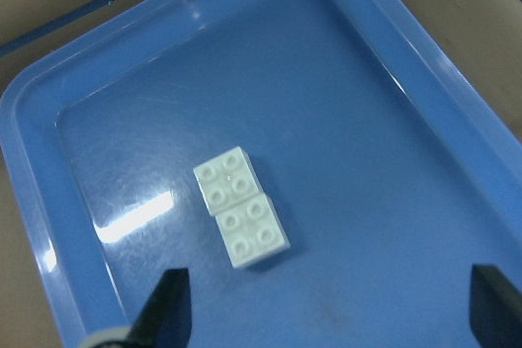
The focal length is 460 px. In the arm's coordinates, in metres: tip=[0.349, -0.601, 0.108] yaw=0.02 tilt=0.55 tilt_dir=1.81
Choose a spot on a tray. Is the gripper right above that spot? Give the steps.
Tray: pixel (284, 54)
Going straight down, the gripper lands at: (342, 292)
Error right in the picture ≈ -0.032 m
Error up in the picture ≈ 0.155 m
Picture right, in the arm's axes = (cos(yaw), sin(yaw)) = (cos(0.02), sin(0.02)) = (1.000, 0.020)
Picture up, in the arm's axes = (-sin(yaw), cos(yaw)) = (-0.020, 1.000)
Move = error right * picture right + error up * picture up = -0.032 * (1.000, 0.020) + 0.155 * (-0.020, 1.000) = (-0.035, 0.154) m
Goal = tip + move = (0.349, -0.601) + (-0.035, 0.154) = (0.314, -0.447) m
Length of the move = sqrt((-0.035)^2 + 0.154^2) = 0.158 m
Lined up (within 0.02 m)? 0.158 >= 0.02, so no
